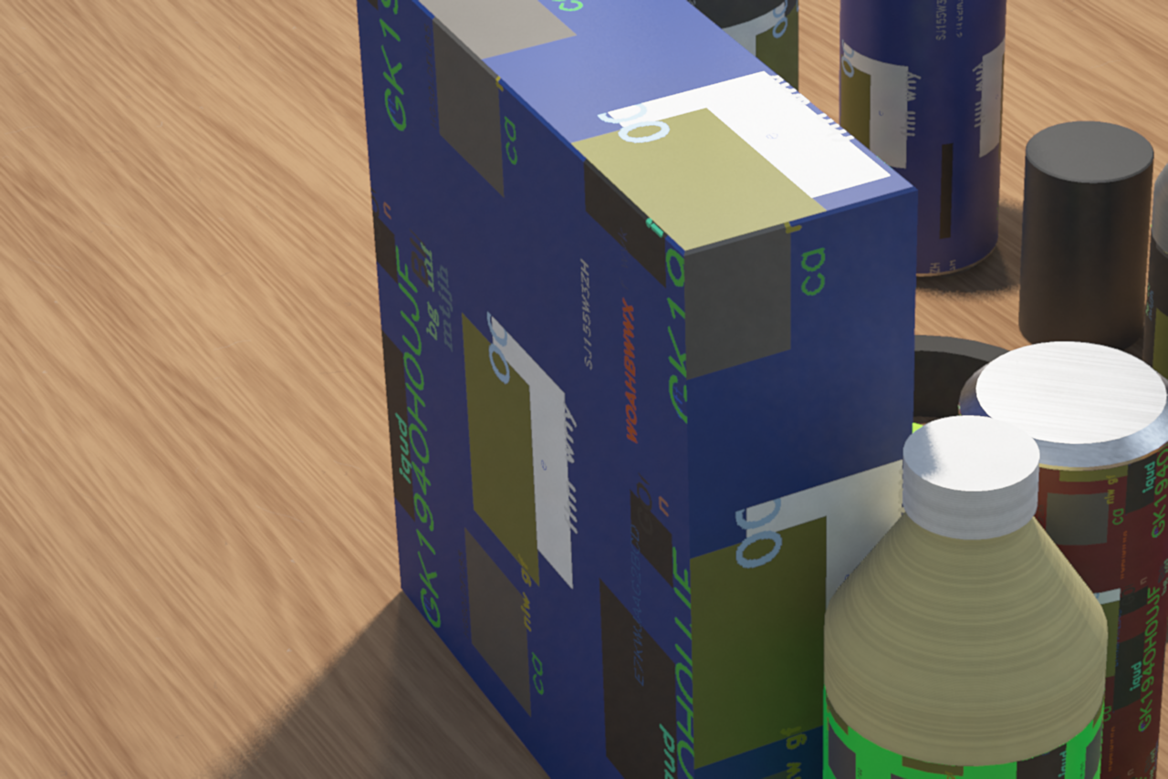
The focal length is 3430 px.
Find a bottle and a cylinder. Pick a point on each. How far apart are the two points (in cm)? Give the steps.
Bottle: at (964, 628), depth ≈ 75.8 cm
Cylinder: at (1085, 234), depth ≈ 105.8 cm
Gap across the image ≈ 12.3 cm
Depth gap = 105.8 − 75.8 = 30.0 cm
Total distance = √(gap across the image² + depth gap²) = √(12.3² + 30.0²) = 32.4 cm
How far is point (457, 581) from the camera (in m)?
0.939
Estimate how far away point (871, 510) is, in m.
0.801
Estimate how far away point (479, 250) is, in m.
0.854
